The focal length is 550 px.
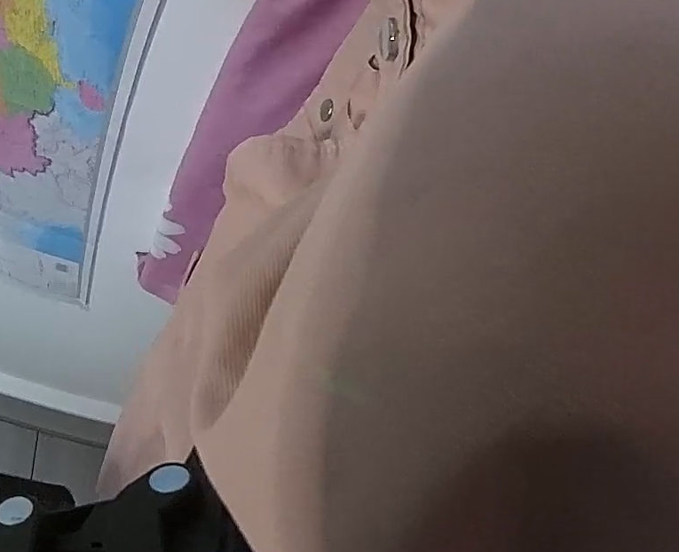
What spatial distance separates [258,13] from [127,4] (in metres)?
0.109

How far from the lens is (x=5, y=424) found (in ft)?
3.967

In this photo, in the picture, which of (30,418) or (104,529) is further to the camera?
(30,418)

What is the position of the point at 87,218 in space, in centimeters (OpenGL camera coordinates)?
(-31.0, 6.4, -63.3)

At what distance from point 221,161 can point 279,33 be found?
0.157 meters

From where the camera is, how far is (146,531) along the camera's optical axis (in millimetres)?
73

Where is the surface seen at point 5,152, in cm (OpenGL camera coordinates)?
(-37.7, 12.8, -53.3)

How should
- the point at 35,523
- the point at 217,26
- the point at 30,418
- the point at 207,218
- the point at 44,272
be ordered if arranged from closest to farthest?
1. the point at 35,523
2. the point at 217,26
3. the point at 207,218
4. the point at 44,272
5. the point at 30,418

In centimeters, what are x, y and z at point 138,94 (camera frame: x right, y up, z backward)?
(-18.3, 15.7, -45.9)

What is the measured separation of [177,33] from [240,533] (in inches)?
16.19

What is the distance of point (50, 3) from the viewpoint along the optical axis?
367 millimetres

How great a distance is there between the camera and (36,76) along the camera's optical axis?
0.439 meters

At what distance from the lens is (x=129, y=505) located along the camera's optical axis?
0.079 m

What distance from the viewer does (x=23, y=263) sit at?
2.437 feet

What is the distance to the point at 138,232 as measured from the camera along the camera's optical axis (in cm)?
64.8

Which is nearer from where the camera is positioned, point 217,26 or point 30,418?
point 217,26

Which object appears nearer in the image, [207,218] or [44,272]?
[207,218]

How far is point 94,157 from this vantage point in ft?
1.762

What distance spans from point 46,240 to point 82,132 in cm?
24.9

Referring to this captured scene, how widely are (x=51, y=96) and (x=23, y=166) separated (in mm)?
133

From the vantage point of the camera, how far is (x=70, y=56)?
0.419 m

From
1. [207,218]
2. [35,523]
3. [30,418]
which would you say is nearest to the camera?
[35,523]

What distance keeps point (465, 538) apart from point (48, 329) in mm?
1053
